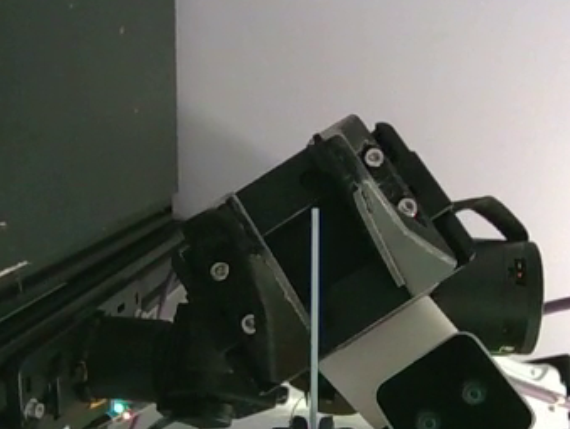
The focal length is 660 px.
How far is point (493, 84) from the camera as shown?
0.712 meters

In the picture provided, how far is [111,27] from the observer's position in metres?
0.533

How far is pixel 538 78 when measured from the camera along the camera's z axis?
2.304 ft

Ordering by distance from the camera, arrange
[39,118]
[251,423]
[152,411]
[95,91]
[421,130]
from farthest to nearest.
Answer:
1. [251,423]
2. [421,130]
3. [152,411]
4. [95,91]
5. [39,118]

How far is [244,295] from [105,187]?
349mm

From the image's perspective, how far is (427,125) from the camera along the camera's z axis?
732 mm

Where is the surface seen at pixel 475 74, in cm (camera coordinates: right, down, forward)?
(20.7, -15.2, 71.4)

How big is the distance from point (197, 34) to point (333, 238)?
0.576m

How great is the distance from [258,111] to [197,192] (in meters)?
0.120

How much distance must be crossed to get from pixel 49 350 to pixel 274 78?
42.5 cm

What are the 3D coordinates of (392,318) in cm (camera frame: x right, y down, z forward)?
(3.6, 3.5, 22.1)

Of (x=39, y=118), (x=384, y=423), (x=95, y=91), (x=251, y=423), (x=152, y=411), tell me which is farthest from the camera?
(x=251, y=423)

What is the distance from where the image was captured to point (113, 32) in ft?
1.763

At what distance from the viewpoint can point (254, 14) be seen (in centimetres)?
74.4

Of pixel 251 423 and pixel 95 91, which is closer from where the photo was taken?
pixel 95 91

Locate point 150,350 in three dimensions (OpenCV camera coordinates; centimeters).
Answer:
(-9.5, 9.7, 47.2)

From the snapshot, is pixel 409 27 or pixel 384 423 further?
pixel 409 27

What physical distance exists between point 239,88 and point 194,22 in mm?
89

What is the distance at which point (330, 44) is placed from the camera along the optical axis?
0.737m

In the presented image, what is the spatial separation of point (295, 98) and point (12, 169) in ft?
1.326

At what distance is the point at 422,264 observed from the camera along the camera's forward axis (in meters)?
0.203

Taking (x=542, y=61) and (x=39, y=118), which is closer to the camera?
(x=39, y=118)

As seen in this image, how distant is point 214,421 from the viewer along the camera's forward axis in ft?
1.494
